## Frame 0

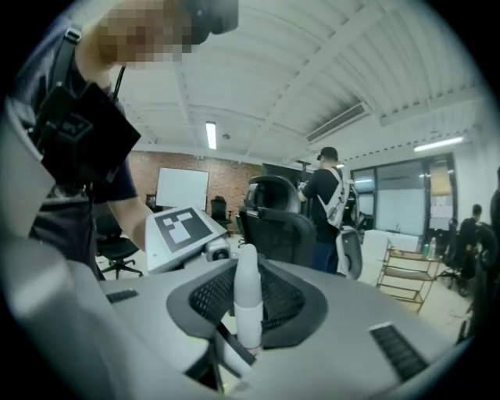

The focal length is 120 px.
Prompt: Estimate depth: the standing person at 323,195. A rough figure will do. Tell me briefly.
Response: Looks like 1.0 metres.

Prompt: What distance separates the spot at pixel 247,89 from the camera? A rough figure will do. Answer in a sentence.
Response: The spot at pixel 247,89 sits about 1.5 metres away.

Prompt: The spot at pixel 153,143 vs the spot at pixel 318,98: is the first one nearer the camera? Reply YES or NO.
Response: NO

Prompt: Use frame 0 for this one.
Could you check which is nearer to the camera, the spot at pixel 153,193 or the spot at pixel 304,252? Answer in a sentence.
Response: The spot at pixel 304,252 is closer to the camera.

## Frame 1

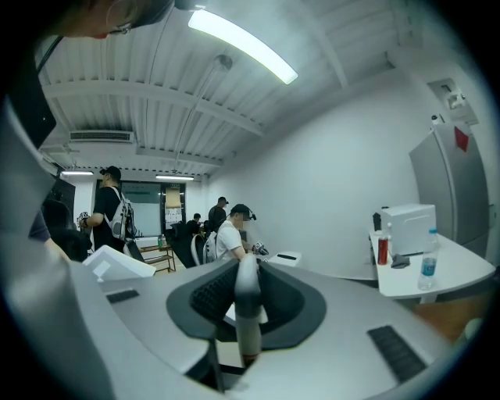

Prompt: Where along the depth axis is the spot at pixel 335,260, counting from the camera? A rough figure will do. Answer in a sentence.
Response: It's roughly 1.3 metres from the lens.

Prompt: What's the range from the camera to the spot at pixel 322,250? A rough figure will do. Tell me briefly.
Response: Roughly 1.4 metres from the viewpoint.

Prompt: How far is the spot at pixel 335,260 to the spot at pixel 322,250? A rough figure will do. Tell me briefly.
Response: Roughly 0.2 metres.

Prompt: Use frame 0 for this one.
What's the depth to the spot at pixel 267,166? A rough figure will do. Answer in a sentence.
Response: I'd estimate 1.8 metres.

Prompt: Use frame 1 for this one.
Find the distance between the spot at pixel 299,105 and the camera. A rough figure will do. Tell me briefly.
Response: Approximately 1.7 metres.

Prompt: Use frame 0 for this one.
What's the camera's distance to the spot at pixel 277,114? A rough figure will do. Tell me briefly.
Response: Close to 1.9 metres.

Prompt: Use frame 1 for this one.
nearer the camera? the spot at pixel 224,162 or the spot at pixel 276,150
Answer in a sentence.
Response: The spot at pixel 276,150 is in front.

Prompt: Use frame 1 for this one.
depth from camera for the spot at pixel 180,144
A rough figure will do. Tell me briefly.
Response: Approximately 2.5 metres.

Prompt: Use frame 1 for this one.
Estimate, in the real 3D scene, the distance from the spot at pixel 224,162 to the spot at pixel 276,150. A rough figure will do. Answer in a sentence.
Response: The distance is about 2.0 metres.

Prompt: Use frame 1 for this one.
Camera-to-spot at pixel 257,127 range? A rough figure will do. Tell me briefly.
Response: 2.2 metres.

